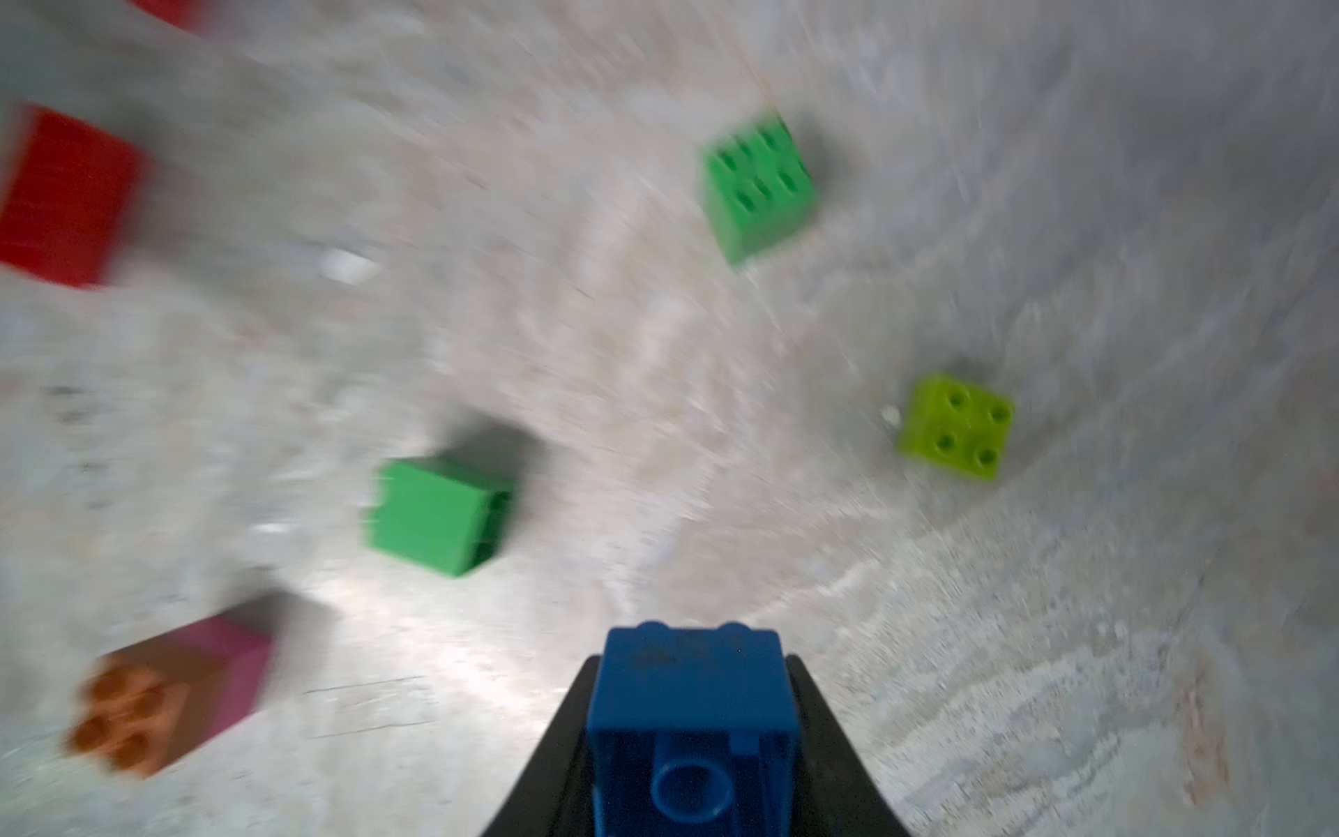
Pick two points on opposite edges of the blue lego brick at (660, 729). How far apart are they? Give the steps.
Actual size ≈ 3.0 cm
Edges: (586, 729), (798, 729)
Size in pixels = 798 - 586 = 212 px
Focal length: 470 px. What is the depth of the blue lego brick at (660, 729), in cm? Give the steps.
Depth = focal length · actual size / size in pixels = 470 · 3.0 / 212 = 6.7 cm
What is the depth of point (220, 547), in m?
0.206
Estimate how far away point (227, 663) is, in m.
0.187
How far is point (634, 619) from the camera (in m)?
0.200
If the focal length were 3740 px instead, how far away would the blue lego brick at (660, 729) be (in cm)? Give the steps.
Depth = focal length · actual size / size in pixels = 3740 · 3.0 / 212 = 52.9 cm
